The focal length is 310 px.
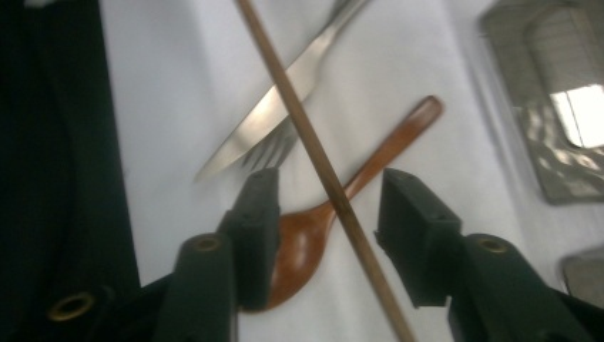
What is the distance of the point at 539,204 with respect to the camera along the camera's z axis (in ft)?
0.700

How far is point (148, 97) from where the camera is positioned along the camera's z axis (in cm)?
19.5

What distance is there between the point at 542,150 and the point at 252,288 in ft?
0.723

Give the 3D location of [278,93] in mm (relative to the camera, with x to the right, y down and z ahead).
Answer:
(-14, -47, 186)

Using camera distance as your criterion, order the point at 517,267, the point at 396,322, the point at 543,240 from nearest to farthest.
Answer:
the point at 517,267, the point at 396,322, the point at 543,240

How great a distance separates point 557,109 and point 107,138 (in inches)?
11.46

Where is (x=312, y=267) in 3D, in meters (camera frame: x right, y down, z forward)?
(0.006, 0.055, 0.176)

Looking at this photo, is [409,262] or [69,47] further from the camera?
[69,47]

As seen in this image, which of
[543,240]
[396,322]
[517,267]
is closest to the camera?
[517,267]

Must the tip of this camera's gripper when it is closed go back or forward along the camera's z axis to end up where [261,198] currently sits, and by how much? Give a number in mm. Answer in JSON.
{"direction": "back", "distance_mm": 28}

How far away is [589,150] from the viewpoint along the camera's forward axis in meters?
0.177

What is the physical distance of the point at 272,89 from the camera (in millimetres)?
186

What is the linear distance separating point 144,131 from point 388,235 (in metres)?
0.163

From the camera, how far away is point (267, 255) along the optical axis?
0.246ft

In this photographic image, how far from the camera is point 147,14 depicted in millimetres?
204

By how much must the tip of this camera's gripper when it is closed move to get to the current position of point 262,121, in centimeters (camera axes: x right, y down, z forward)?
(-3.1, -3.5, 6.8)

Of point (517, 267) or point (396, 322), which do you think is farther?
point (396, 322)

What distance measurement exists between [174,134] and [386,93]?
5.64 inches

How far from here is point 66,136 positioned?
0.696 ft

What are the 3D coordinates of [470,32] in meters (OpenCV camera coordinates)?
(0.127, -0.104, 0.230)

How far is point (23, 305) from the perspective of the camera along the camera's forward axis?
199 mm

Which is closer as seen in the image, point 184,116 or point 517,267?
point 517,267

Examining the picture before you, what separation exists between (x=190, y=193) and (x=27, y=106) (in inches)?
4.95

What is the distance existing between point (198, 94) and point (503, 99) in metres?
0.214

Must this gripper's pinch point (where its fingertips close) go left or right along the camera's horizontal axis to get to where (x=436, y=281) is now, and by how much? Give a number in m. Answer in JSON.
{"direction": "right", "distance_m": 0.023}

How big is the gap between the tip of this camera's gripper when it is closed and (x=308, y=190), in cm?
8.5

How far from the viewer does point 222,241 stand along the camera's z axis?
7.0cm
